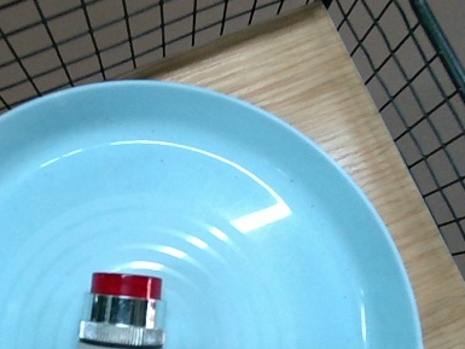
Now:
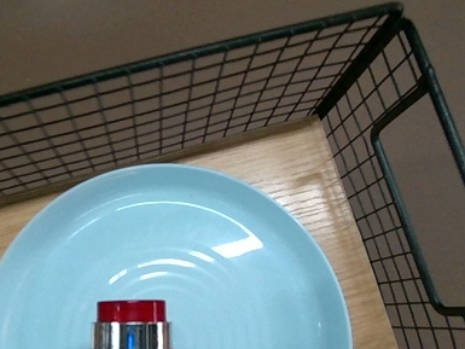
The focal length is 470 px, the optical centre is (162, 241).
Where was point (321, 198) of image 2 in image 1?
[340, 115]
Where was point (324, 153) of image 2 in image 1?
[336, 52]
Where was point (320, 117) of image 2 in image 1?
[326, 3]
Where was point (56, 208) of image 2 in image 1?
out of view
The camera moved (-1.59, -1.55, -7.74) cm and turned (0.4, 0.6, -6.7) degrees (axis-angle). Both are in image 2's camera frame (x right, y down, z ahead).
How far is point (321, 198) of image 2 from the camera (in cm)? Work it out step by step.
Match in image 1: (340, 115)
Lens distortion: small
With the camera's turn undone = (340, 115) rotated by (-0.4, -0.6, 6.7) degrees = (347, 140)
Shift in y = 140 - 198 = -58 px
Pixels from centre = 140 - 241 = -101 px
Depth = (focal length · move down - pixels from centre · move ahead) / shift = (470 · (-1.55) - (-101) · (-7.74)) / (-58) = (-728.5 - 781.74) / (-58) = -1510.24 / (-58) = 26.0 cm
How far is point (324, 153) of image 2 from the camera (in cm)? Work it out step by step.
Match in image 1: (336, 52)
Lens distortion: small
With the camera's turn undone = (336, 52) rotated by (-0.4, -0.6, 6.7) degrees = (350, 78)
Shift in y = 78 - 153 = -75 px
Pixels from centre = 78 - 241 = -163 px
Depth = (focal length · move down - pixels from centre · move ahead) / shift = (470 · (-1.55) - (-163) · (-7.74)) / (-75) = (-728.5 - 1261.62) / (-75) = -1990.12 / (-75) = 26.5 cm
